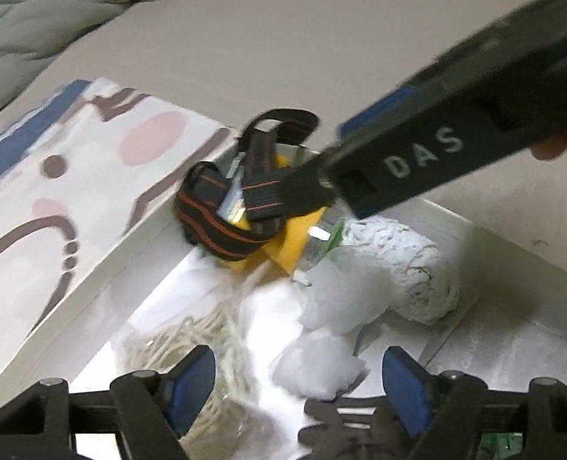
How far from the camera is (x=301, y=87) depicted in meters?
0.427

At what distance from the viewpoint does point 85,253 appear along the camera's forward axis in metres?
0.295

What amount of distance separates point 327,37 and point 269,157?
329mm

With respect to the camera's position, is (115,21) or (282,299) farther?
(115,21)

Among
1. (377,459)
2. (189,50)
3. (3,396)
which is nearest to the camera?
(377,459)

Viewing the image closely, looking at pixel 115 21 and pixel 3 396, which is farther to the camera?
pixel 115 21

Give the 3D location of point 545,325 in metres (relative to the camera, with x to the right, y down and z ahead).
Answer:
(0.158, 0.056, 0.218)

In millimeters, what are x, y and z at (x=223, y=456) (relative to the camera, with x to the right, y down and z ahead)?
(-32, 117, 197)

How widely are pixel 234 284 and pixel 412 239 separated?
113 millimetres

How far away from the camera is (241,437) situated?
0.659ft

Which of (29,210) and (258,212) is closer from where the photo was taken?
(258,212)

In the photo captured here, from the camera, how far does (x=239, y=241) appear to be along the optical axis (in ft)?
0.732

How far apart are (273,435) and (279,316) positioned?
72mm

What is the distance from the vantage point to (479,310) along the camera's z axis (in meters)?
0.224

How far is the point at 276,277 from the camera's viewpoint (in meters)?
0.270

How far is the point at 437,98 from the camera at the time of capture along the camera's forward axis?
0.093 metres

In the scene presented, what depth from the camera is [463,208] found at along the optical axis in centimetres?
32.0

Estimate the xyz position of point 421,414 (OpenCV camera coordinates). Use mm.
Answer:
(34, 46, 95)

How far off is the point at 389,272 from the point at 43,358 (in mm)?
201

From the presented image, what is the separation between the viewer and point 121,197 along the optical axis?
0.326 metres

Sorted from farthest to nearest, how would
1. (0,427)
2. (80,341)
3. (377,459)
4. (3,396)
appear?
1. (80,341)
2. (3,396)
3. (377,459)
4. (0,427)

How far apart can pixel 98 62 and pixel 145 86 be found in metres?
0.109

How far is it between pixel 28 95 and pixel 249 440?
0.482 metres
